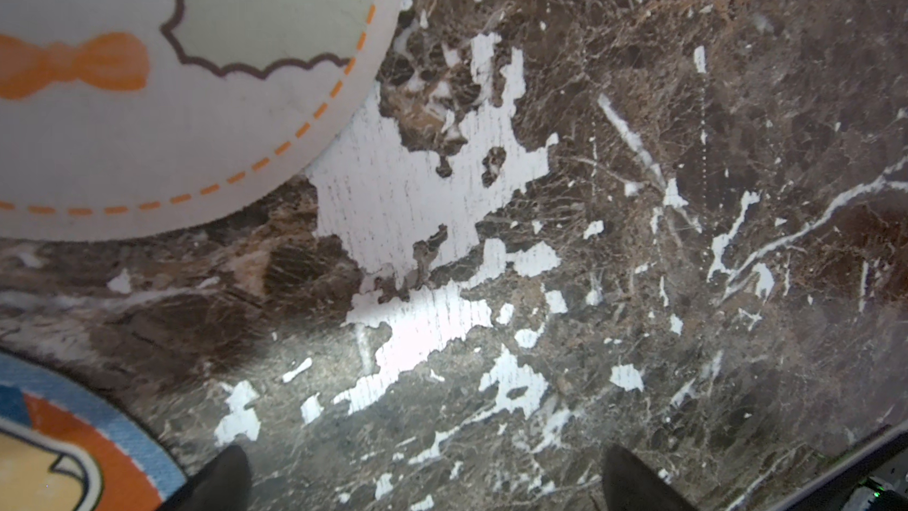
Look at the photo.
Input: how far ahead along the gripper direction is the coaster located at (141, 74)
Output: The gripper's remaining advance to be level with the coaster located at (141, 74) is 0.045 metres.
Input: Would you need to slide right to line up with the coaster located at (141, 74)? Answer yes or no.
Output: no
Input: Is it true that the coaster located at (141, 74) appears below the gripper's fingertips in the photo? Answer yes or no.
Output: No.
